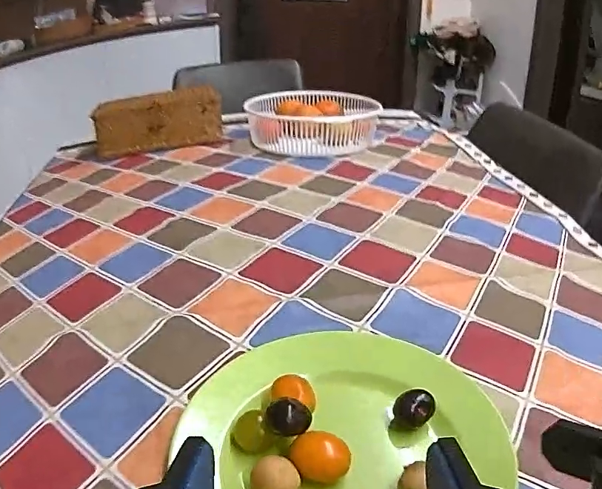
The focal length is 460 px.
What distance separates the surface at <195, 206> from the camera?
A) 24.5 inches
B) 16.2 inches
A
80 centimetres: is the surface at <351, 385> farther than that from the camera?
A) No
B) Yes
A
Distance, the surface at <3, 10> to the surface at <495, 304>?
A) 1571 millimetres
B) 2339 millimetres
B
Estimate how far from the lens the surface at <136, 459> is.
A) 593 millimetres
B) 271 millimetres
B
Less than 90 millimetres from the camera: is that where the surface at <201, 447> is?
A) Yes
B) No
B
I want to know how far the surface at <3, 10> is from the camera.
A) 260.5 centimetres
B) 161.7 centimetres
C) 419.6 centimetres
B
